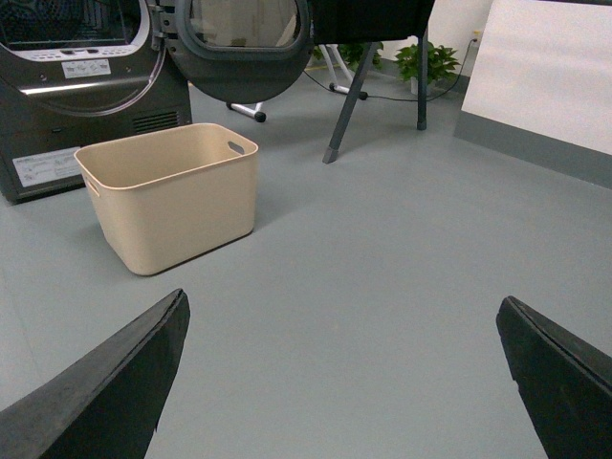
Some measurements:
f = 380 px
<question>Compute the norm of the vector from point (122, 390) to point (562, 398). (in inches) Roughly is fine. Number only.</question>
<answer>3</answer>
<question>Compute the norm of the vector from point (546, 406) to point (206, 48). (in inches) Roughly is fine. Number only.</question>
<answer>50</answer>
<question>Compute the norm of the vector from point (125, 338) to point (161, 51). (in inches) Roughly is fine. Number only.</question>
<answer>52</answer>
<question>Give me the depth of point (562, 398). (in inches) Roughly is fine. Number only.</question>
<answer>3</answer>
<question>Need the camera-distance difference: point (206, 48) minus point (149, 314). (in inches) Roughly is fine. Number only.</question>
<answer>42</answer>
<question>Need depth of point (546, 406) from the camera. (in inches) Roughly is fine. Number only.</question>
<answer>3</answer>
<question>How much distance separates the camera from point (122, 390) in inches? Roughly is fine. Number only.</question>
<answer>3</answer>
